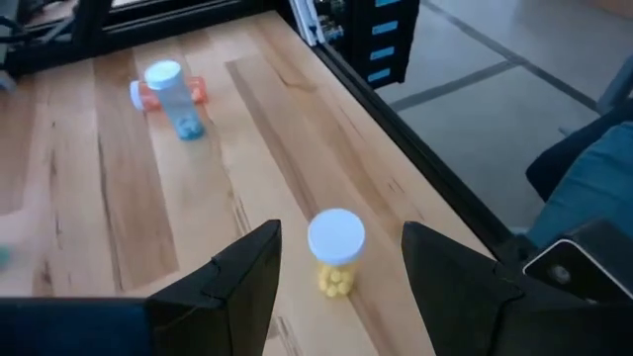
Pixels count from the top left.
(1) Which one, up or down in the camera frame, makes the tool point straight at the yellow medicine bottle at (336,262)?
Solution: down
(2) how far forward along the gripper's pointing direction is the yellow medicine bottle at (336,262) relative to the finger tips
Use cm.
Solution: 2.6 cm
(3) What left-right shift would put the TCP in line with the yellow medicine bottle at (336,262) (cm)?
Solution: left: 0.2 cm
